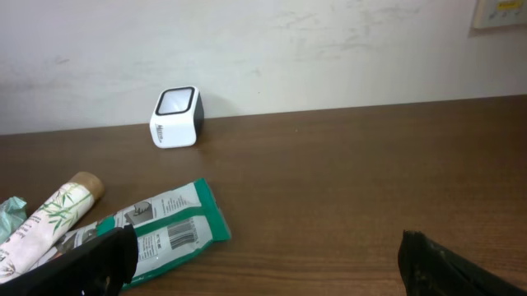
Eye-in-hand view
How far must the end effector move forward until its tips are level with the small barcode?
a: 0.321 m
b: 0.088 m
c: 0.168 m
c
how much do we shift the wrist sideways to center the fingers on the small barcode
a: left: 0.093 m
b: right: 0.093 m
a
